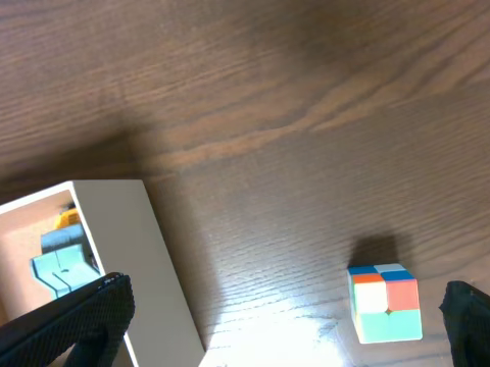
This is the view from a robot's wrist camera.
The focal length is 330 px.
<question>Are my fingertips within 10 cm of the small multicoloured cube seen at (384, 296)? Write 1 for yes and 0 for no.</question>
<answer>0</answer>
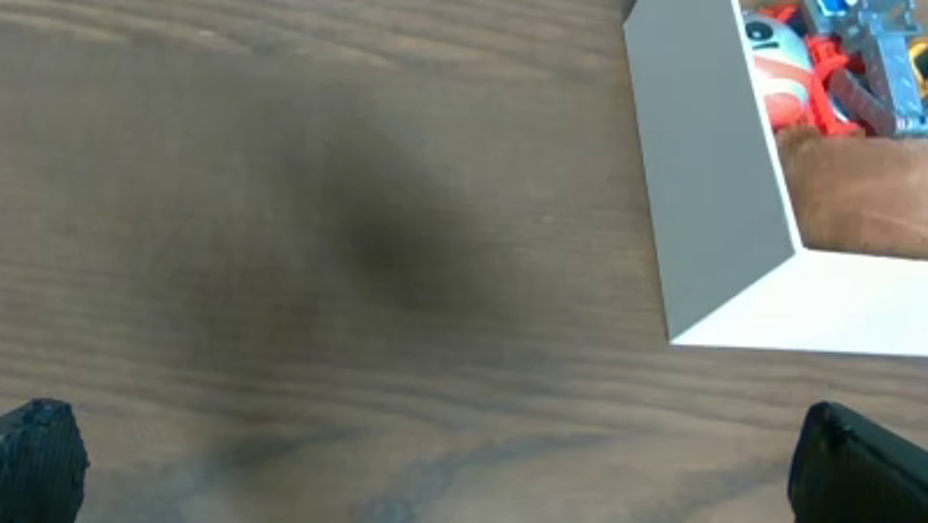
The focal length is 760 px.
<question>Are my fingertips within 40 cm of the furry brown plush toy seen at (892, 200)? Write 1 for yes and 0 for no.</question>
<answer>1</answer>
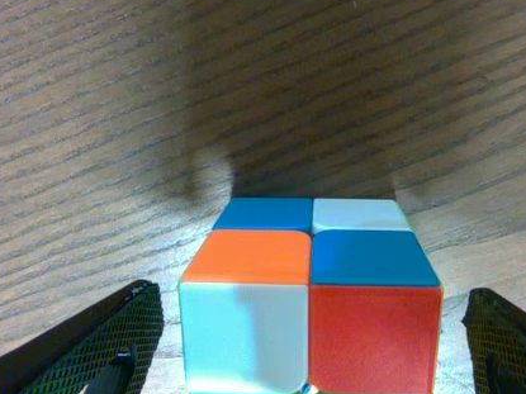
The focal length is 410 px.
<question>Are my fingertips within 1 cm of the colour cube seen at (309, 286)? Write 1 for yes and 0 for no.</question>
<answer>0</answer>
